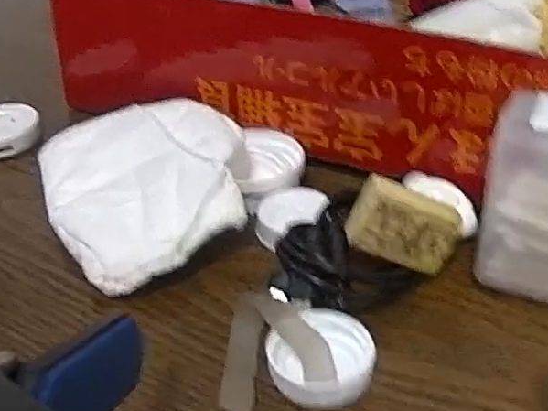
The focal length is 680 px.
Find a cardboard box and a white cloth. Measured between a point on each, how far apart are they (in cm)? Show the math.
Cardboard box: at (374, 98), depth ≈ 25.5 cm
White cloth: at (135, 185), depth ≈ 23.6 cm
Gap in the image plane ≈ 9.2 cm
Depth gap = 25.5 - 23.6 = 1.9 cm
Total distance = √(gap in the image plane² + depth gap²) = √(9.2² + 1.9²) = 9.4 cm
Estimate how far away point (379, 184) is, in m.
0.210
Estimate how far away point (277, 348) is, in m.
0.187
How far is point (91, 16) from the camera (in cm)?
28.9
